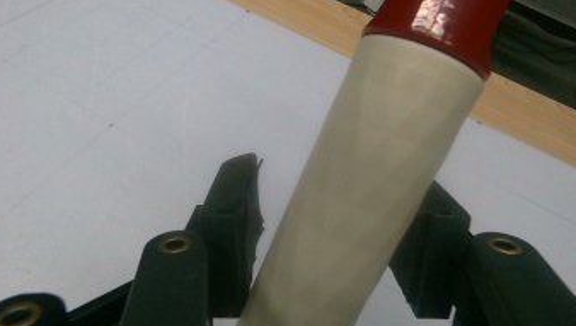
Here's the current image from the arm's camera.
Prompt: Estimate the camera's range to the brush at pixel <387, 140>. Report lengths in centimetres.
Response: 6.6

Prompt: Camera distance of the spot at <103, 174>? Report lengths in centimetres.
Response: 20.4

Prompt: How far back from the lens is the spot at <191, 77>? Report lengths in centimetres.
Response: 25.7

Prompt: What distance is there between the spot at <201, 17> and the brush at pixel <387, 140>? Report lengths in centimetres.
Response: 26.9

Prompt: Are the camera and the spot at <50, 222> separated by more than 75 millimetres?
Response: yes

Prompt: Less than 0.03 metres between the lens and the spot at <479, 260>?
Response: no

